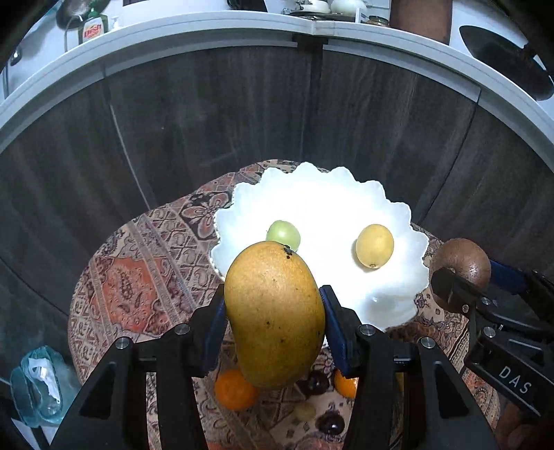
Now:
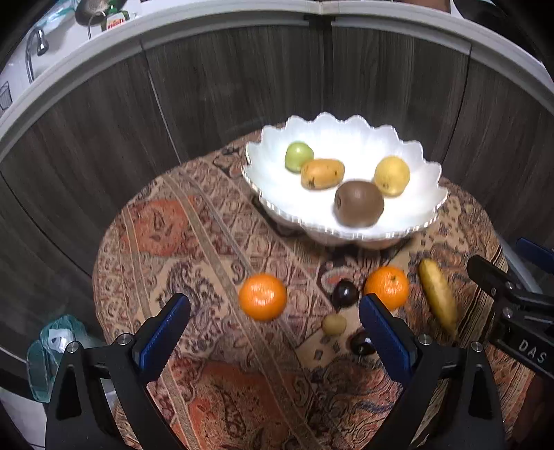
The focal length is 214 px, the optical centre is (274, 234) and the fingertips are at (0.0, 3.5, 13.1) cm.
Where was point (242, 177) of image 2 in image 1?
[211, 240]
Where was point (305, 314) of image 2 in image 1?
[278, 400]
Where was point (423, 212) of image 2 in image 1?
[404, 292]
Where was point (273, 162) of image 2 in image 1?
[244, 226]
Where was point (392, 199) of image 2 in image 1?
[374, 271]
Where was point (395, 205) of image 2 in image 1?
[376, 277]
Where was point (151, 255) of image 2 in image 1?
[122, 329]
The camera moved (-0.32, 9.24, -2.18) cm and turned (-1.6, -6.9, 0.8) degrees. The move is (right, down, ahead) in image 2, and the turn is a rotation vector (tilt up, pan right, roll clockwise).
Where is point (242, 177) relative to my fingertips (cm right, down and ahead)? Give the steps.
Match in image 1: (211, 240)
Lens distortion: small
With the camera's turn undone = (211, 240) rotated by (1.6, 6.9, -0.8) degrees = (238, 235)
Shift in y = 235 − 177 = 58 px
Pixels from centre = 235 − 234 = 1 px
Depth = (focal length × move down − pixels from centre × move ahead) / shift = (214 × 9.24 − 1 × (-2.18)) / 58 = (1977.36 − (-2.18)) / 58 = 1979.54 / 58 = 34.1 cm
Right of the camera ≈ -5.4 cm
Down from the camera ≈ -9.5 cm
From the fingertips = (right, down, depth) − fingertips = (-5.4, -9.5, 34.1) − (0.0, 3.5, 13.1) = (-5.4, -13.0, 21.0) cm
Between the fingers? no
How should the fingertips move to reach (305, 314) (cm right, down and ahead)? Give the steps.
Match in image 1: (278, 400)
Lens distortion: too large to triangulate
Depth ≈ 20.2 cm
Right of the camera ≈ 3.1 cm
Down from the camera ≈ 8.0 cm
From the fingertips = (right, down, depth) − fingertips = (3.1, 8.0, 20.2) − (0.0, 3.5, 13.1) = (3.1, 4.5, 7.1) cm
Between the fingers? no
